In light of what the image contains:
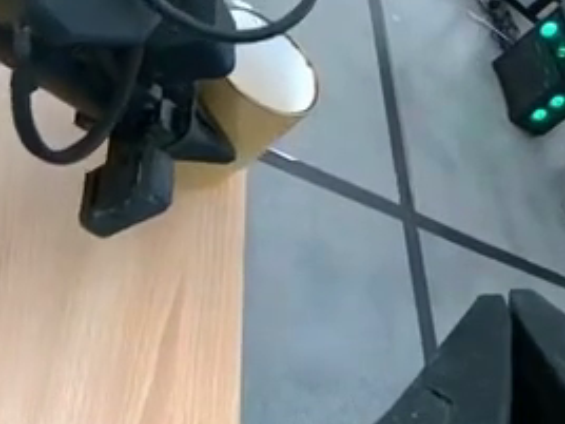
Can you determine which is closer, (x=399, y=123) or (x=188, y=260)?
(x=188, y=260)

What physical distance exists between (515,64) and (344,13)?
110.8 centimetres

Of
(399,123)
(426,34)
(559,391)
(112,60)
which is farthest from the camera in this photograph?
(426,34)

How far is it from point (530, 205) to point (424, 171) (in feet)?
2.329

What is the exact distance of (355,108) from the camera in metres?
2.587

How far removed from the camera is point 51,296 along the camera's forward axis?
45.4 centimetres

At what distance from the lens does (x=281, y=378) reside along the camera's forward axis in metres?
1.768

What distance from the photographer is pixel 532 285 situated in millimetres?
2688

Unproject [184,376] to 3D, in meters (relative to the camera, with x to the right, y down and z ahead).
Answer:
(-0.061, 0.108, 0.472)

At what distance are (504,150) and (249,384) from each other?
6.457 ft

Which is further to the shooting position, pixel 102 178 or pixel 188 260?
pixel 188 260

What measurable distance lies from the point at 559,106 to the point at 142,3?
3.327 meters

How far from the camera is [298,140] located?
230.4 cm

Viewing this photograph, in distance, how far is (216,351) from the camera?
0.496 meters

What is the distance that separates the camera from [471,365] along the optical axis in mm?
74

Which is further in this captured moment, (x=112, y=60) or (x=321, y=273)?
(x=321, y=273)

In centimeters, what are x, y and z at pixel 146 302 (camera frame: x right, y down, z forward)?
(-8.8, 6.1, 48.6)

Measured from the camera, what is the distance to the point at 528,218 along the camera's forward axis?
9.718 ft

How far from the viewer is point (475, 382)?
0.070 metres

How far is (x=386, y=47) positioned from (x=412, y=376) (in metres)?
1.556

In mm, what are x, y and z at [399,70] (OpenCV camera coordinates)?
(512, -615, 2941)

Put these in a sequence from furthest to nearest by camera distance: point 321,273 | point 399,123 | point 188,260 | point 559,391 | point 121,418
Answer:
1. point 399,123
2. point 321,273
3. point 188,260
4. point 121,418
5. point 559,391

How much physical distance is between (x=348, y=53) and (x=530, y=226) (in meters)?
1.104
